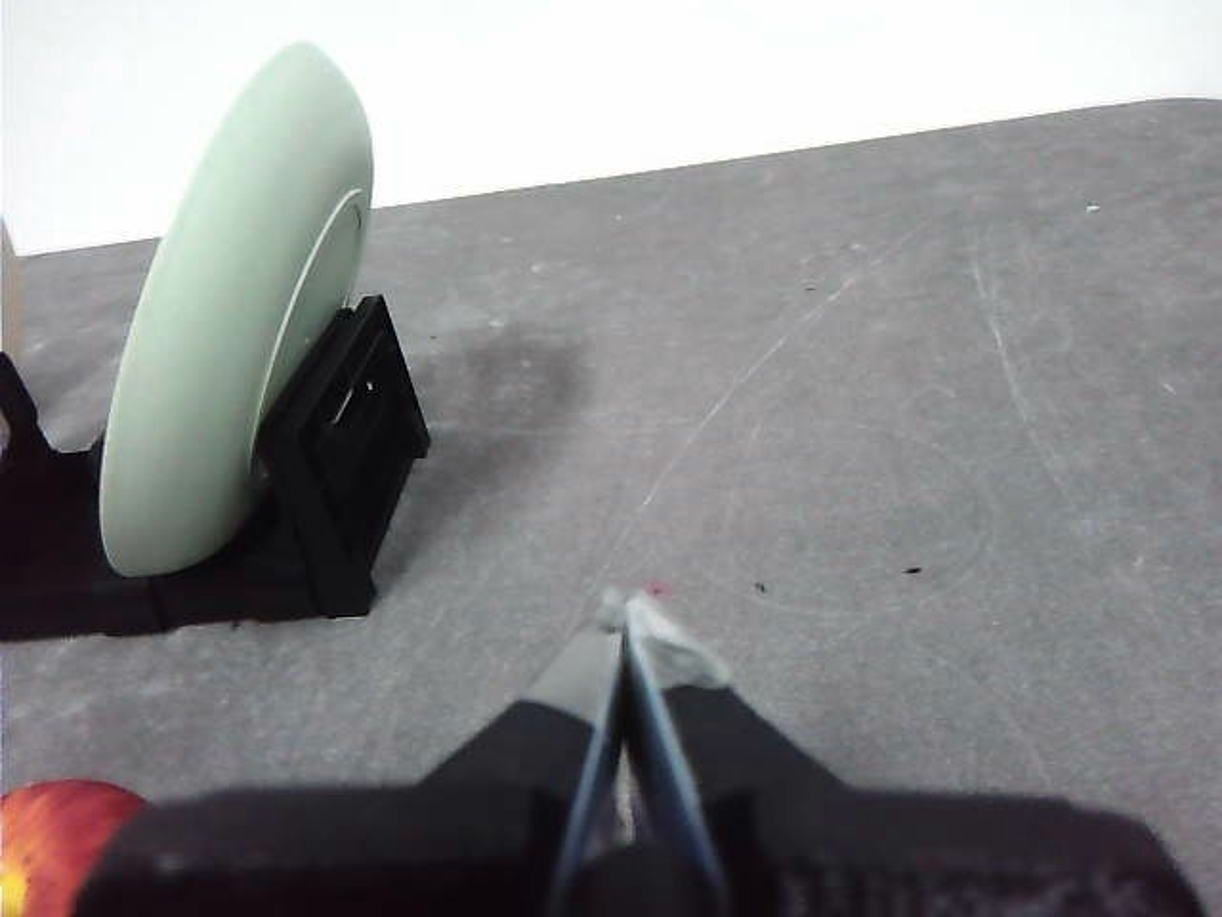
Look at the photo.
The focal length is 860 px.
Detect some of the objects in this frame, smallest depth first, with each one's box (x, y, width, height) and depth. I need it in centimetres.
red apple: [0, 779, 143, 138]; 18.0 cm
light green plate: [99, 44, 273, 531]; 22.7 cm

